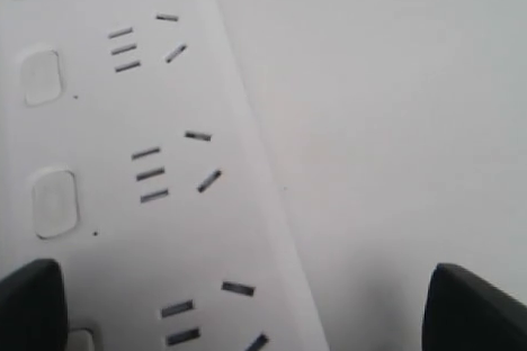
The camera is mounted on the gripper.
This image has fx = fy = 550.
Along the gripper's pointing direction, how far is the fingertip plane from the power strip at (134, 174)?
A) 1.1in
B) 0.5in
A
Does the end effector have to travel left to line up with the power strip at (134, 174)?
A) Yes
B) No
A
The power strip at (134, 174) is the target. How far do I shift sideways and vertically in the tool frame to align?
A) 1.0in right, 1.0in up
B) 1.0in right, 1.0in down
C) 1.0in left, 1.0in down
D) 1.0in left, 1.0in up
D
